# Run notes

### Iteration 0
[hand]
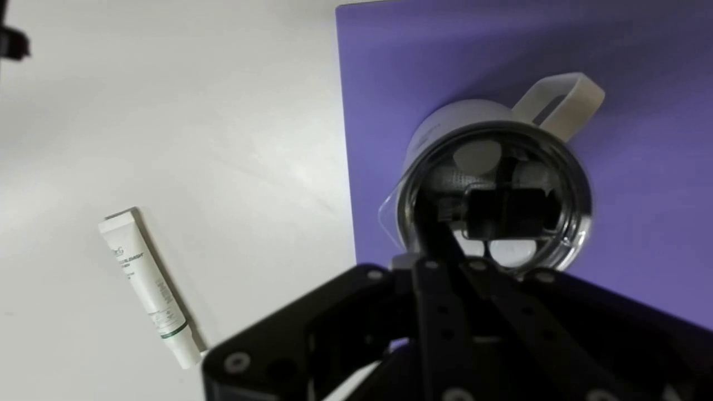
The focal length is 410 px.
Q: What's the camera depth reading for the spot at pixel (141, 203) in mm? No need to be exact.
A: 328

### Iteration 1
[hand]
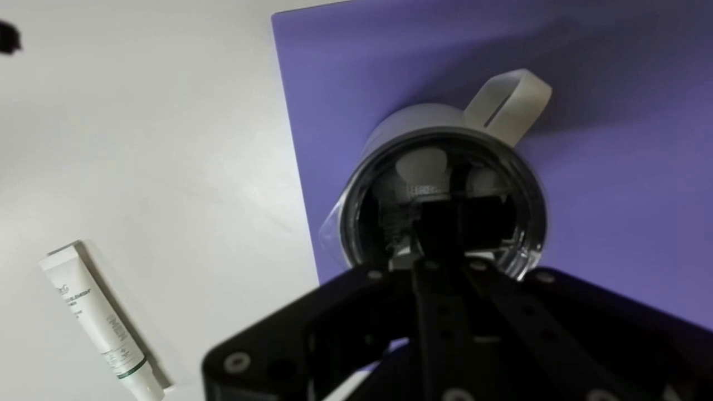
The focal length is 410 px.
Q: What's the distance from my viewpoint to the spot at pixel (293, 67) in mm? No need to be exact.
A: 249
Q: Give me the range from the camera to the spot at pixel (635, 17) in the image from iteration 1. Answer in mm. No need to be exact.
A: 223
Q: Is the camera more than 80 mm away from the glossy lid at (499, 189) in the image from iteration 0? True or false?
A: True.
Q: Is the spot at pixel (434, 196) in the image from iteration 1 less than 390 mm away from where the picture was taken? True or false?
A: True.
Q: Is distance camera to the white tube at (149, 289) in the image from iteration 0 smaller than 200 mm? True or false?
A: False.
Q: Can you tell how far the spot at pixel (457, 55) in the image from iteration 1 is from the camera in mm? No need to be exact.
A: 237
